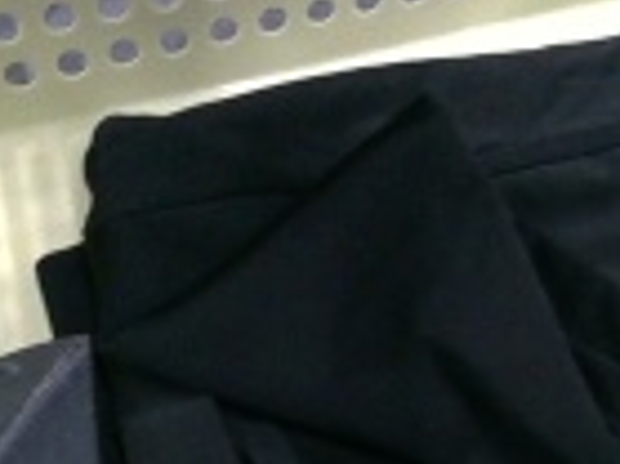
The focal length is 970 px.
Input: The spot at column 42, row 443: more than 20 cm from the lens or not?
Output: No.
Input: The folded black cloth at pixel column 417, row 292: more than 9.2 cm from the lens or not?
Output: Yes.
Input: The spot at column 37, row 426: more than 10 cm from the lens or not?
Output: No.
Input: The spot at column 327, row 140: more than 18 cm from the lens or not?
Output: Yes.
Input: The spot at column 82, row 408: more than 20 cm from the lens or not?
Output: No.
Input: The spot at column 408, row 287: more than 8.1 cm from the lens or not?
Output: Yes.
